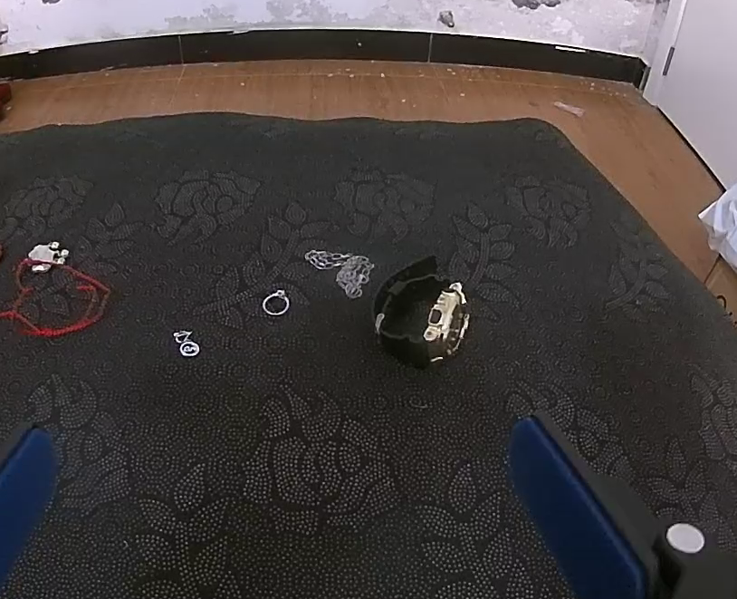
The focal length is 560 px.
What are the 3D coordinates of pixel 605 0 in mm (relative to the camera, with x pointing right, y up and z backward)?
(827, 962, -1537)

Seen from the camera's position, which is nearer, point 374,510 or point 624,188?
point 374,510

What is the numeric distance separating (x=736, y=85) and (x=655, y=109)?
16.45 inches

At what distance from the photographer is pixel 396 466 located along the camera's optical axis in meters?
0.33

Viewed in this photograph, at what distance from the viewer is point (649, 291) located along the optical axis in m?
0.45

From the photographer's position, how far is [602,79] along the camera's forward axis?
5.740 ft

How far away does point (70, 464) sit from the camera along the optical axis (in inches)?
12.04

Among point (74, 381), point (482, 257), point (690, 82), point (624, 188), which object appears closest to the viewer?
point (74, 381)

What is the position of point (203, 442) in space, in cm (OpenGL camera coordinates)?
(-10.1, -9.1, -32.9)

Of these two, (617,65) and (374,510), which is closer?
(374,510)

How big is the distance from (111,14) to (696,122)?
1866mm

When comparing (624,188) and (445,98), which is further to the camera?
(445,98)

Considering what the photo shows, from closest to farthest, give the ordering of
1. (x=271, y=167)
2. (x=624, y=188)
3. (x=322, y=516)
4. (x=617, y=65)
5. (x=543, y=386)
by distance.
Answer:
(x=322, y=516)
(x=543, y=386)
(x=271, y=167)
(x=624, y=188)
(x=617, y=65)

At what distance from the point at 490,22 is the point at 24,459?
1.81 meters

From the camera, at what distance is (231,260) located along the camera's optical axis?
1.419 ft

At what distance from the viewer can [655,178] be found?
137.7cm

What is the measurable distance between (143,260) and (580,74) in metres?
1.77

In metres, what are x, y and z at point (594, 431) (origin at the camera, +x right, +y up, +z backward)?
(0.160, -0.092, -0.360)

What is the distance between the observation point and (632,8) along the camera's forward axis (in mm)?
1555

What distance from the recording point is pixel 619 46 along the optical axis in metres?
1.66

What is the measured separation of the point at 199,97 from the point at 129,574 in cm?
143.2

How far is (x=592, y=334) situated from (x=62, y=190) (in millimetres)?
496

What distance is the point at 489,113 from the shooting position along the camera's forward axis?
59.00 inches
